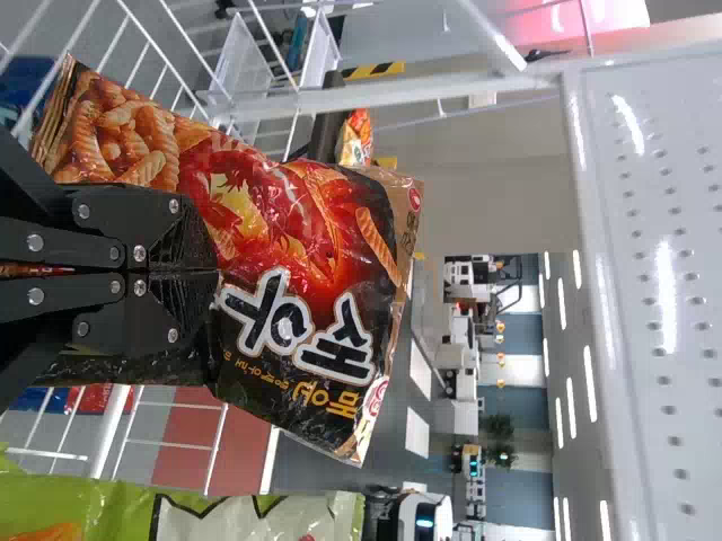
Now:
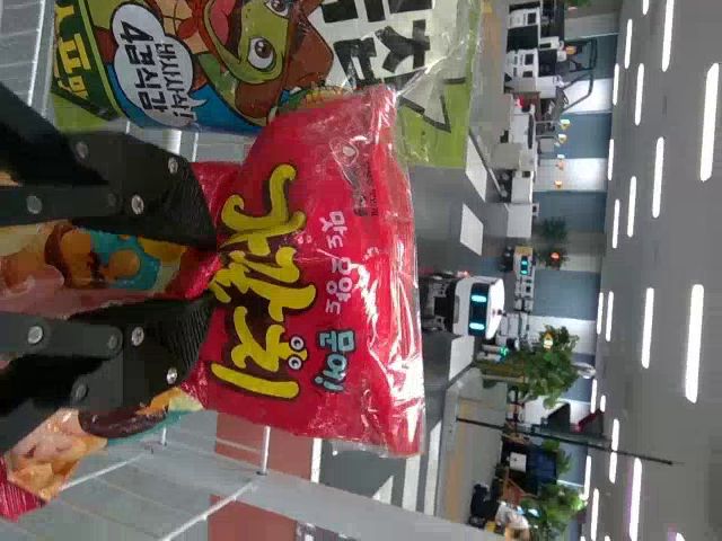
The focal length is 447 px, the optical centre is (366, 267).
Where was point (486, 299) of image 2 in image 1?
[433, 524]
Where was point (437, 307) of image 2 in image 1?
[379, 531]
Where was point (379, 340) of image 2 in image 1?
out of view
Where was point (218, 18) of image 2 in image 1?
out of view
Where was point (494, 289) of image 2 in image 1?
[441, 510]
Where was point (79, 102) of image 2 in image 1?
out of view
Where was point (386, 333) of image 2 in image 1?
out of view
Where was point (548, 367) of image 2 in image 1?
out of view
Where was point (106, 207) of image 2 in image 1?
on the gripper
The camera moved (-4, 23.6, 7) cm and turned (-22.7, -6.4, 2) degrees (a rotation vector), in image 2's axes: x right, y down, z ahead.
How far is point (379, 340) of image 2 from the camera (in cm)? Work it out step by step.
Same point in image 1: out of view, so can't triangulate
Depth by eye ≈ 14.8 cm
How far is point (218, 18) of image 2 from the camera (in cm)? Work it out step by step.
Same point in image 1: out of view, so can't triangulate
Depth by eye ≈ 20.4 cm
